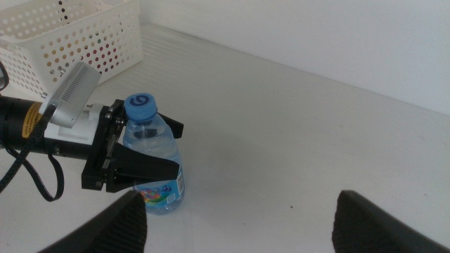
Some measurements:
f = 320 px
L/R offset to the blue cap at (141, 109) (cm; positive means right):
-8.9
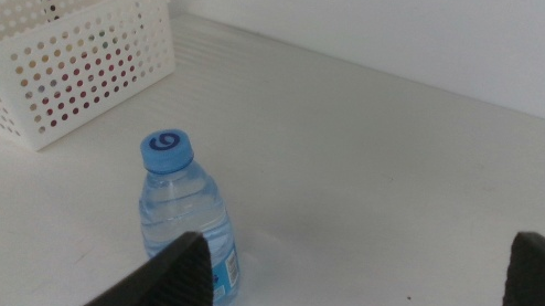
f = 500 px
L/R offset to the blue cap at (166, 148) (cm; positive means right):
-11.5
